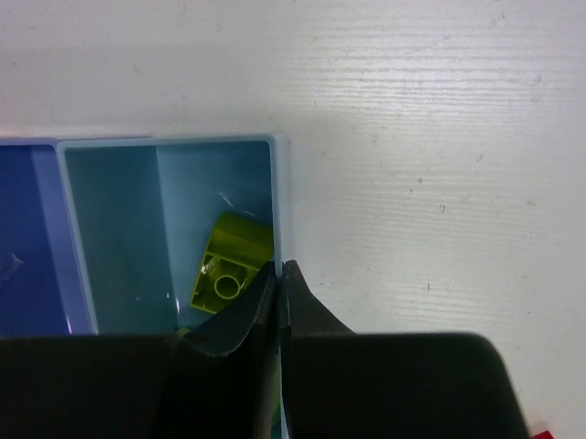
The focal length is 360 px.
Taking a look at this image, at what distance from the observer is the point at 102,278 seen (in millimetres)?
152

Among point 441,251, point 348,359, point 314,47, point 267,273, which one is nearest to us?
point 348,359

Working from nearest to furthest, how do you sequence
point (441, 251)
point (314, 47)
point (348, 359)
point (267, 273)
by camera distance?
point (348, 359) → point (267, 273) → point (314, 47) → point (441, 251)

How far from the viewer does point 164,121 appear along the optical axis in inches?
7.35

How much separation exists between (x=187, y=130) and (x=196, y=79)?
0.085ft

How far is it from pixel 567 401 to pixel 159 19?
0.999ft

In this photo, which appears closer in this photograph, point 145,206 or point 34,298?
point 145,206

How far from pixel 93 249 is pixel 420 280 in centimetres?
16.0

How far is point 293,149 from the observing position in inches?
7.26

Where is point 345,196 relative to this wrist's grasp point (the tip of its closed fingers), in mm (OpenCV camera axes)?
(32, -33, 39)

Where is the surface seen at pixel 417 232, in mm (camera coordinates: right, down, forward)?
(65, 6, 190)

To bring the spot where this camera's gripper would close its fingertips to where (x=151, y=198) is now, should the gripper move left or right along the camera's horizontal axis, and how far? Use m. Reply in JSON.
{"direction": "left", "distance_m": 0.067}

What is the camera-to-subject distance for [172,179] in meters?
0.19

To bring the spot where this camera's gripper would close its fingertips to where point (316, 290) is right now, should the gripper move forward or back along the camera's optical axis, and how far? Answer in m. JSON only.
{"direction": "forward", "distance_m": 0.055}

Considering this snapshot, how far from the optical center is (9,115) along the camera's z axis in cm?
19.3

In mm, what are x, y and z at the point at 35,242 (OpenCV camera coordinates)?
(-143, 11, 197)

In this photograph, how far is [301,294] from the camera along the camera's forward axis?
10.3 centimetres

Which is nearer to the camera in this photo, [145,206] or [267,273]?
[267,273]

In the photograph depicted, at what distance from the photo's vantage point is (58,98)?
0.19m

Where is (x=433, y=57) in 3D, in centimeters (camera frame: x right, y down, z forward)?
(6.5, -7.7, 16.8)

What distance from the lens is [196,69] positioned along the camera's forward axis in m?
0.18

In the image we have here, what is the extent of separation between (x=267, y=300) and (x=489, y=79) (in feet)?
0.49

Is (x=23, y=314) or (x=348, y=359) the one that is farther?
(x=23, y=314)

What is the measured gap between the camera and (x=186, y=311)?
21.1cm

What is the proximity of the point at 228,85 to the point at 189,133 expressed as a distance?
32 millimetres

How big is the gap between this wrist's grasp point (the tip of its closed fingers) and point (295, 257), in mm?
51

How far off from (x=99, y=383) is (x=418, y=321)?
0.20 meters
